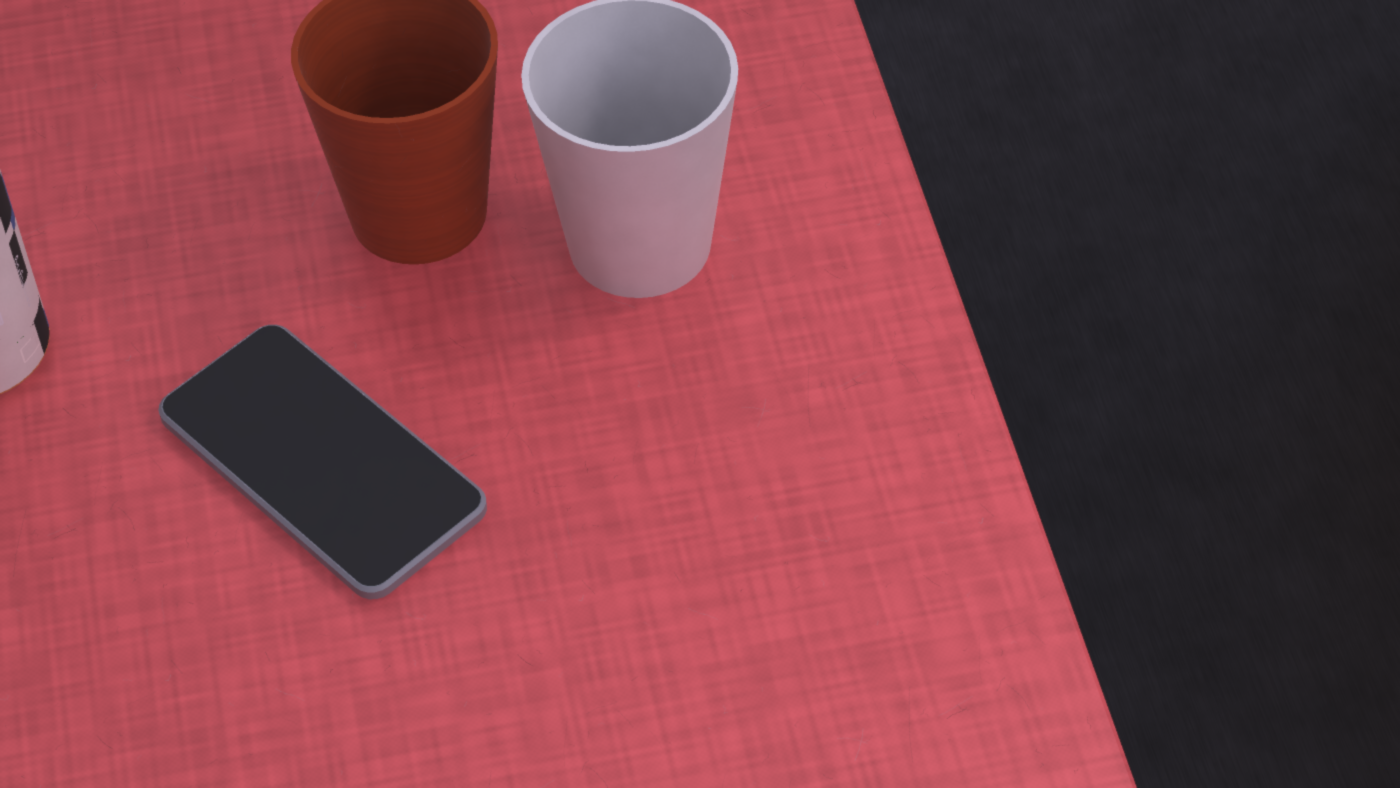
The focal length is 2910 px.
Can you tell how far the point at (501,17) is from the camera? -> 1.39 m
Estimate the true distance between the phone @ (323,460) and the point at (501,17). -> 0.28 m
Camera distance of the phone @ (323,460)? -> 1.22 m
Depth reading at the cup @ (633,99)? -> 1.28 m
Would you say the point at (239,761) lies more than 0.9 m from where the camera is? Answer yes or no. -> yes
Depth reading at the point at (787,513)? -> 1.21 m
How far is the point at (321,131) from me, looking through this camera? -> 1.24 m
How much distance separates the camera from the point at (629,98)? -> 1.28 m
